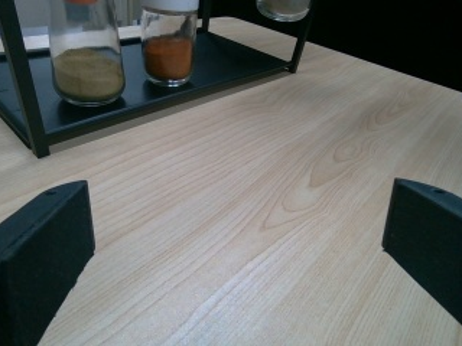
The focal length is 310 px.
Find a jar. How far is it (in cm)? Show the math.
Location: (84, 39)
Endpoints: (50, 55), (119, 48)
Apparent size = √((119 − 50)² + (55 − 48)²) = 69 px
Real size ≈ 6.1 cm
Depth = focal length × real size / apparent size = 310 × 6.1 / 69 = 27.4 cm
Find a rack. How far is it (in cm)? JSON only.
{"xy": [6, 92], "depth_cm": 30.6}
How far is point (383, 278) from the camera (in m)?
0.198
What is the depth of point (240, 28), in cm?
71.2
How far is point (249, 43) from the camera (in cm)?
61.4
